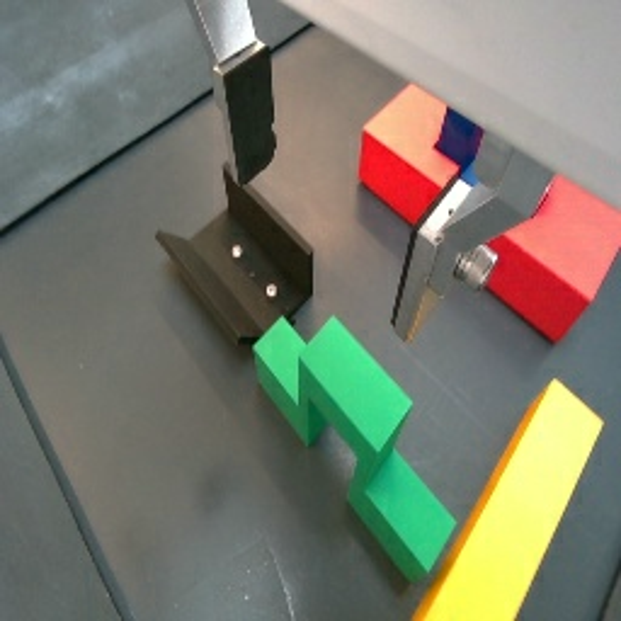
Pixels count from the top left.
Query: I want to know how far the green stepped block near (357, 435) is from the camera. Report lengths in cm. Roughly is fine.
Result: The green stepped block near (357, 435) appears at a camera distance of 21 cm.
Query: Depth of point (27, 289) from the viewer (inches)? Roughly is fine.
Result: From the viewpoint of this photo, point (27, 289) is 14 in away.
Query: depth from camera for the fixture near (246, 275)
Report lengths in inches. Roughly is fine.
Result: The estimated depth of the fixture near (246, 275) from the camera is 14 in.
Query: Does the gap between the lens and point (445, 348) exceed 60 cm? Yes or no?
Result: no
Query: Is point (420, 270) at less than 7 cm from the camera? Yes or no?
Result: no
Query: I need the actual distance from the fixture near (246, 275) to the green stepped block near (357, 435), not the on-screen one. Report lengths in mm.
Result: In the real scene, the fixture near (246, 275) and the green stepped block near (357, 435) are separated by 195 mm, point to point.
